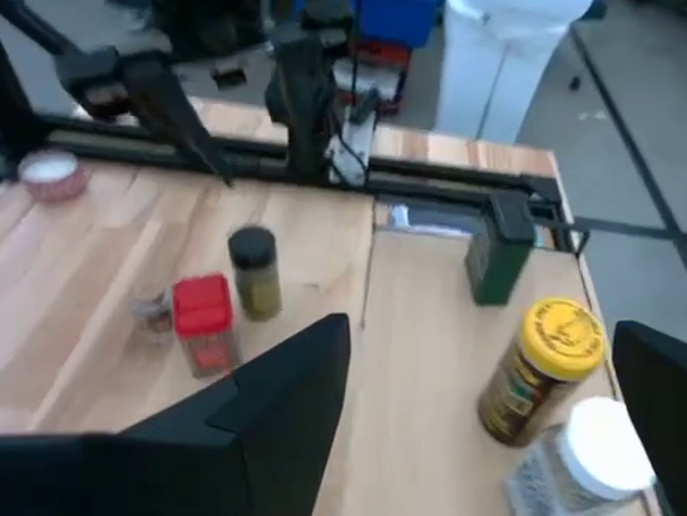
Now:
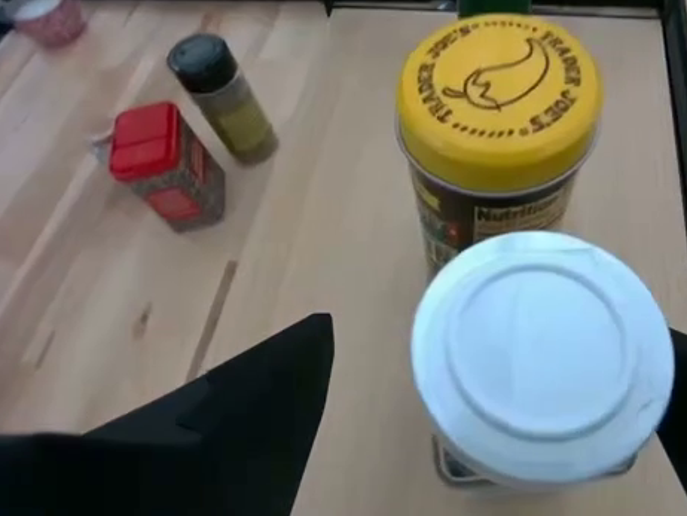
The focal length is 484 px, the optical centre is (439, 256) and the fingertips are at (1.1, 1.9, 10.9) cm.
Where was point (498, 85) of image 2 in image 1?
[572, 335]
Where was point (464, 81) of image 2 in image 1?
[556, 331]
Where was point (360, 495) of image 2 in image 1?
out of view
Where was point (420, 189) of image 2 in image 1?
[526, 375]
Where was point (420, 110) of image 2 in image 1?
[541, 344]
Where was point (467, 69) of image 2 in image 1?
[556, 325]
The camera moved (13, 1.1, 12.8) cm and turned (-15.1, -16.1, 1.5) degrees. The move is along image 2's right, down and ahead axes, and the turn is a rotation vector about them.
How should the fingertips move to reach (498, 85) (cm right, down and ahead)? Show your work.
Match in image 1: (572, 335)
Lens distortion: small
With the camera's turn undone = (572, 335) rotated by (15.1, 16.1, -1.5) degrees = (735, 202)
Parallax in x = 735 - 498 = 237 px
Pixels from centre = 735 - 439 = 296 px
Depth = (focal length * move right - pixels from centre * move ahead) / parallax = (484 * 13 - 296 * 12.8) / 237 = (6292 - 3788.8) / 237 = 2503.2 / 237 = 10.6 cm
Right of the camera = (x - centre x) * depth / focal length = (498 - 439) * 10.6 / 484 = 1.3 cm
Down from the camera = (y - centre y) * depth / focal length = (85 - 256) * 10.6 / 484 = -3.7 cm
From the fingertips = (right, down, depth) - fingertips = (1.3, -3.7, 10.6) - (1.1, 1.9, 10.9) = (0.2, -5.6, -0.3) cm
Would the fingertips close on that exact spot? no
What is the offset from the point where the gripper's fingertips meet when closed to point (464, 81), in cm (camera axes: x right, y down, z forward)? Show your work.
Match in image 1: (556, 331)
Lens distortion: small
With the camera's turn undone = (556, 331) rotated by (15.1, 16.1, -1.5) degrees = (715, 198)
Parallax in x = 715 - 464 = 251 px
Pixels from centre = 715 - 439 = 276 px
Depth = (focal length * move right - pixels from centre * move ahead) / parallax = (484 * 13 - 276 * 12.8) / 251 = (6292 - 3532.8) / 251 = 2759.2 / 251 = 11.0 cm
Right of the camera = (x - centre x) * depth / focal length = (464 - 439) * 11.0 / 484 = 0.6 cm
Down from the camera = (y - centre y) * depth / focal length = (81 - 256) * 11.0 / 484 = -4.0 cm
From the fingertips = (right, down, depth) - fingertips = (0.6, -4.0, 11.0) - (1.1, 1.9, 10.9) = (-0.5, -5.9, 0.1) cm
Would the fingertips close on that exact spot? no
